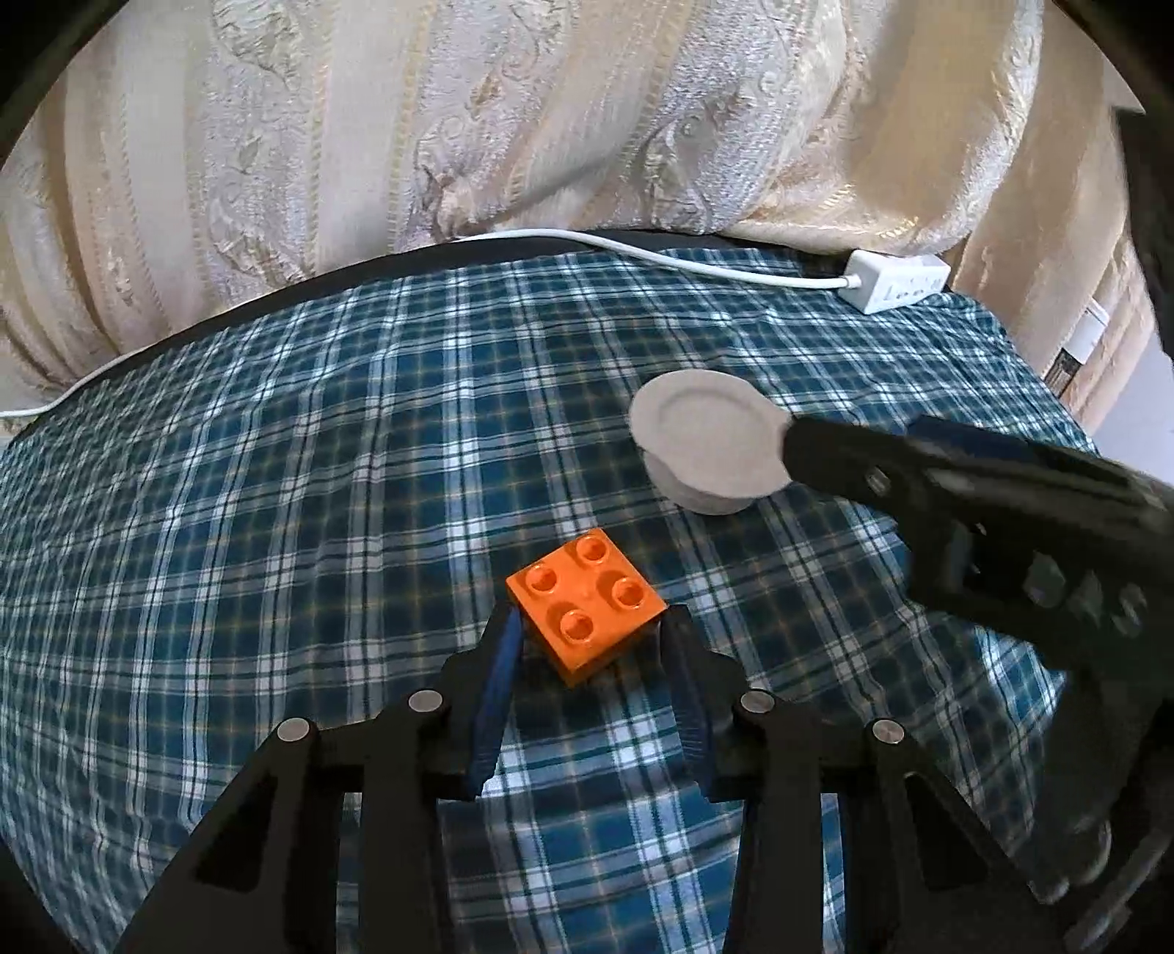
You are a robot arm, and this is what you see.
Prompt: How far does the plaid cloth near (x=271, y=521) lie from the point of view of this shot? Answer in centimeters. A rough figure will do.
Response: 15 centimeters

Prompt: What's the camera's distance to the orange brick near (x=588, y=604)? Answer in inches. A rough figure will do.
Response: 4 inches

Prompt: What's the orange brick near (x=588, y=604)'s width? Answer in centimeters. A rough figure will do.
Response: 3 centimeters

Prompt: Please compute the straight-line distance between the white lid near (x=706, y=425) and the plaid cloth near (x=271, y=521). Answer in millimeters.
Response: 176 millimeters

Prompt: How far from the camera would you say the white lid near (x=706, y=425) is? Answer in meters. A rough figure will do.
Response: 0.16 meters

